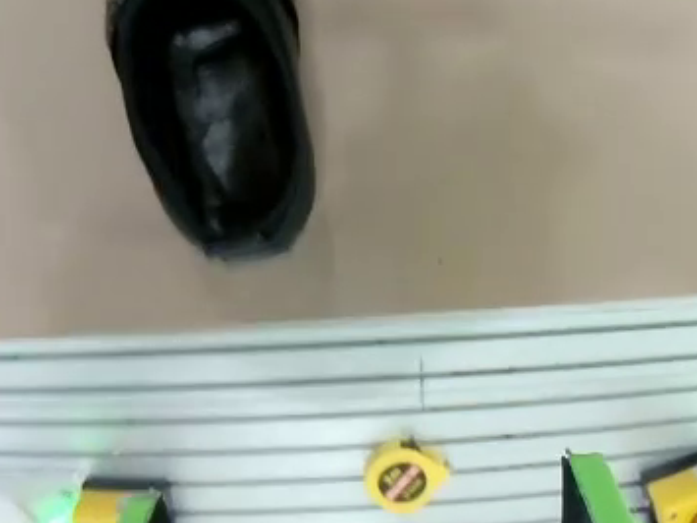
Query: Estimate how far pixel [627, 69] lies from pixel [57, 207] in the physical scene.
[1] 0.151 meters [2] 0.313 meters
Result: 2
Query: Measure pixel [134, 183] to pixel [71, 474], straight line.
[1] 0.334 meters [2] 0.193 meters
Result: 1
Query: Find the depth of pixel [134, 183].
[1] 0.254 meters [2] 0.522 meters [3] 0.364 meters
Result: 3
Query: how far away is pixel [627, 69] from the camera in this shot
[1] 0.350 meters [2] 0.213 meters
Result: 1
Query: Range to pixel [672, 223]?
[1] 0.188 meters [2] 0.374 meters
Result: 2
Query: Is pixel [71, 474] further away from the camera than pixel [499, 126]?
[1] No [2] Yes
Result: 2
